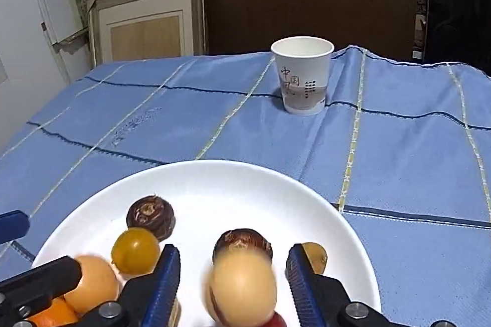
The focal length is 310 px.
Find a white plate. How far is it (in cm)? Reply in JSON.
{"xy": [114, 204], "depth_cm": 25.7}
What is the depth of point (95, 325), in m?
0.069
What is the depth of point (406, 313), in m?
0.178
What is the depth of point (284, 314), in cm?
19.1
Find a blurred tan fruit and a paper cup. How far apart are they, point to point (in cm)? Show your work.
Blurred tan fruit: pixel (244, 293), depth ≈ 14.4 cm
Paper cup: pixel (303, 74), depth ≈ 32.4 cm
Offset in the image plane ≈ 18.5 cm
Depth offset = 32.4 - 14.4 = 18.0 cm
Total distance = √(offset in the image plane² + depth offset²) = √(18.5² + 18.0²) = 25.8 cm
